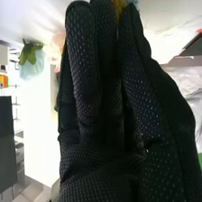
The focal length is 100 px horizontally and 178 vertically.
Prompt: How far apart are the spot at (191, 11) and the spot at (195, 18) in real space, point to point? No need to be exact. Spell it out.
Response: Fifteen millimetres

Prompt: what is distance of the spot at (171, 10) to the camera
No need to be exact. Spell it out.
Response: Ninety-five millimetres

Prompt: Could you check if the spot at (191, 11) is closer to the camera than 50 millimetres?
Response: No

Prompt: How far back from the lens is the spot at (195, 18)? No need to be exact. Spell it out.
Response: One hundred one millimetres

